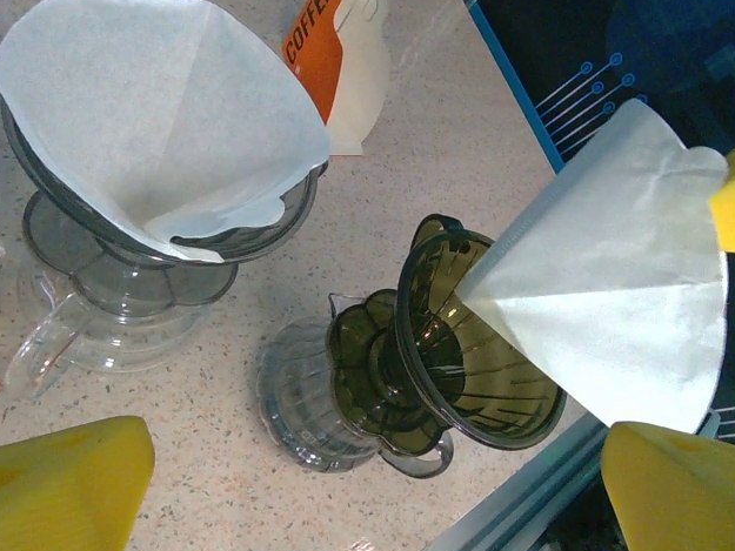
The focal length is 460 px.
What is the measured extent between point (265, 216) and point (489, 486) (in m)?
0.35

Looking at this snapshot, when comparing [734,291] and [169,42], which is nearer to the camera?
[169,42]

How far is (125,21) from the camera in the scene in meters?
0.15

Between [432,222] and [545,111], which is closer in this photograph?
[432,222]

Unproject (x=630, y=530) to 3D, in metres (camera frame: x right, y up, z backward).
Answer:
(0.049, -0.047, -0.083)

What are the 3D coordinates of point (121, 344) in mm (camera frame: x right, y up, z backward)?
(-152, -43, -282)

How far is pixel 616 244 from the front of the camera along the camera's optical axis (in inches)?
6.95

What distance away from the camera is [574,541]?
0.42 metres

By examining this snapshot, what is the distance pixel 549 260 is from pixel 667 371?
64 mm

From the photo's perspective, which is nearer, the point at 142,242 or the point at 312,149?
the point at 142,242

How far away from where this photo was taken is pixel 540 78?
754 millimetres

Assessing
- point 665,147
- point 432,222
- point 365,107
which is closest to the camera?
point 665,147

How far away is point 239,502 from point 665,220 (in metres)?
0.28

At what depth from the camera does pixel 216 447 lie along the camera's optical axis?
11.39 inches

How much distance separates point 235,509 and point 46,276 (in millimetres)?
183

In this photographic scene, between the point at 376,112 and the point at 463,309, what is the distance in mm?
270

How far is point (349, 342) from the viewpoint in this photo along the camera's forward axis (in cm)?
25.6

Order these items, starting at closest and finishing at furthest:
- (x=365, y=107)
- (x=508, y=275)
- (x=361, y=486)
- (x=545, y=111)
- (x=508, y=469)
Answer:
(x=508, y=275) → (x=361, y=486) → (x=508, y=469) → (x=365, y=107) → (x=545, y=111)

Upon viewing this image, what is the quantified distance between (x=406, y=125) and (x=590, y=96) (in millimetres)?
357

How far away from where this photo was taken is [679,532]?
0.07 m

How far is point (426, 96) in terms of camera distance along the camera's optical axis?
0.58 meters

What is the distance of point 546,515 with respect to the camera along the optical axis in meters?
0.42

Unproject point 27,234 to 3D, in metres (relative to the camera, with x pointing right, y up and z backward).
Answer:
(-0.140, 0.017, -0.187)
